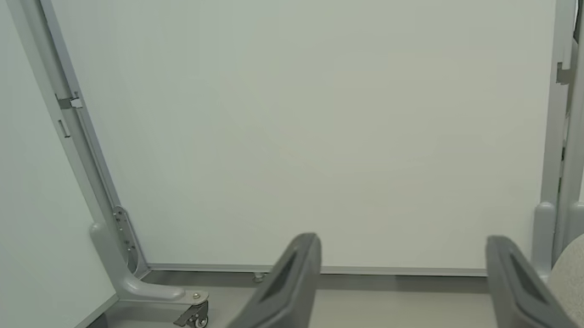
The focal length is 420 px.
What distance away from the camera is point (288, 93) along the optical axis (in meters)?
0.860

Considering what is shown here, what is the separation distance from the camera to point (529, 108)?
70.4cm

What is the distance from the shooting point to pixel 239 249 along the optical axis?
40.45 inches

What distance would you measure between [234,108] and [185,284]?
52.0 centimetres

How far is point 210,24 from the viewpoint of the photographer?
0.866m

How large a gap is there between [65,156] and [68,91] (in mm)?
152

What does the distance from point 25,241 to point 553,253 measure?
3.300ft

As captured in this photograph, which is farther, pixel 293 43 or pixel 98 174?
pixel 98 174

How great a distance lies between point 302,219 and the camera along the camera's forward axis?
0.943 meters

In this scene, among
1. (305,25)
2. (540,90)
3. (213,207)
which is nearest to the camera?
(540,90)

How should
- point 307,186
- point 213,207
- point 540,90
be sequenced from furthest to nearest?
point 213,207 > point 307,186 > point 540,90

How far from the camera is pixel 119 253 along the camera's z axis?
38.98 inches

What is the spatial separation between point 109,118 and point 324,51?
51.0cm

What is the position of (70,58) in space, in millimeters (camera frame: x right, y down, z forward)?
(-449, -214, 999)

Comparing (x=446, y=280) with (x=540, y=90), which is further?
(x=446, y=280)

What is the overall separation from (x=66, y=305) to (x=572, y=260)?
92.0 cm

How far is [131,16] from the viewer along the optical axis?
0.917 m

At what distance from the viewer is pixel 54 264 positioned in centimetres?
88.8

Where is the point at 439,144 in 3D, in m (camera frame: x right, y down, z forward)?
(0.284, -0.040, 0.783)

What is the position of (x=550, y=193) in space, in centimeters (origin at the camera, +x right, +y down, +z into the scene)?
(50.2, 5.4, 73.2)

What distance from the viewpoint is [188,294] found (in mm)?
968

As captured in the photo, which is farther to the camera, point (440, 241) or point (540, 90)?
point (440, 241)

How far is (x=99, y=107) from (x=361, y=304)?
71.9 centimetres
